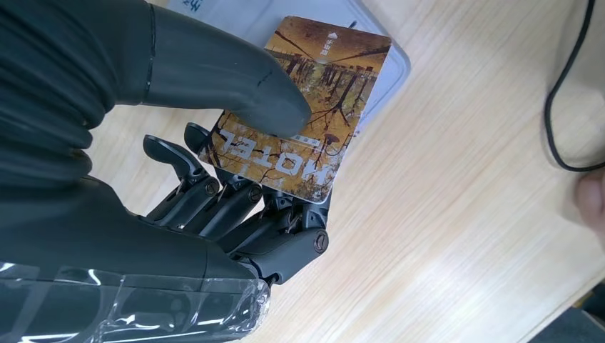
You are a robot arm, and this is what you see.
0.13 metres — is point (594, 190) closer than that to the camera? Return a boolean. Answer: False
